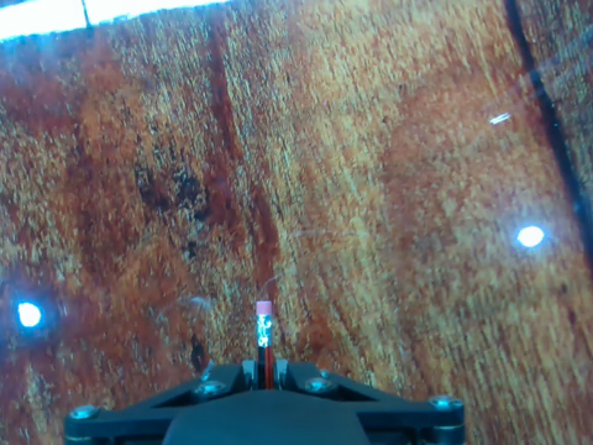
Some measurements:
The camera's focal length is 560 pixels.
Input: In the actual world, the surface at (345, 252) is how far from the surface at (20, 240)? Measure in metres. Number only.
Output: 0.175
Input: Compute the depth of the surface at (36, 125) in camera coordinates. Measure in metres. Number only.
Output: 0.299
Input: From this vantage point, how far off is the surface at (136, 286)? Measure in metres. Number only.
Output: 0.297
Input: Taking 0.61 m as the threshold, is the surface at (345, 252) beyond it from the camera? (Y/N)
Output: N.
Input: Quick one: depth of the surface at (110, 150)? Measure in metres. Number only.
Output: 0.299
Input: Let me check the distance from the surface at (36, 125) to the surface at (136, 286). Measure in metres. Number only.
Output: 0.103
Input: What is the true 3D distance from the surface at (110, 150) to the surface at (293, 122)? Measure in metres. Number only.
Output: 0.100
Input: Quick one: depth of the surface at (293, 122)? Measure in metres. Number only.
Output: 0.298
